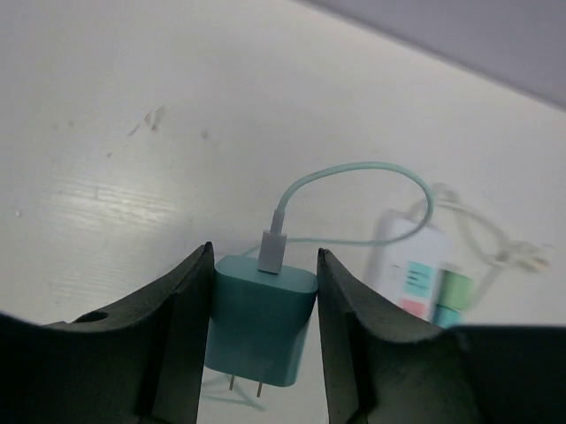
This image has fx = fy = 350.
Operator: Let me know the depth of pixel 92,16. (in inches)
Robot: 12.2
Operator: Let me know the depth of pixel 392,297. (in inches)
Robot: 15.6
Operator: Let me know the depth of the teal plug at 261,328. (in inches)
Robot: 5.2
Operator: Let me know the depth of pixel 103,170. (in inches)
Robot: 12.2
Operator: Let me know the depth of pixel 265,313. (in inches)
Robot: 5.2
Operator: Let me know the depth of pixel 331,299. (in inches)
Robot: 4.1
